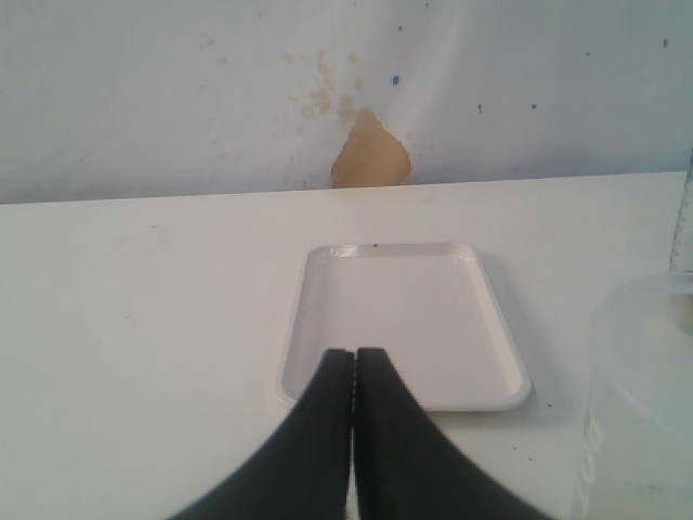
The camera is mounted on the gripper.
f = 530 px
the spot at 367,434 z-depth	3.5in
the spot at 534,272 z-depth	20.0in
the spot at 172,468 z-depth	13.2in
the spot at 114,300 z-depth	19.9in
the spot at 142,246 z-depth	23.6in
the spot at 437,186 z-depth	27.8in
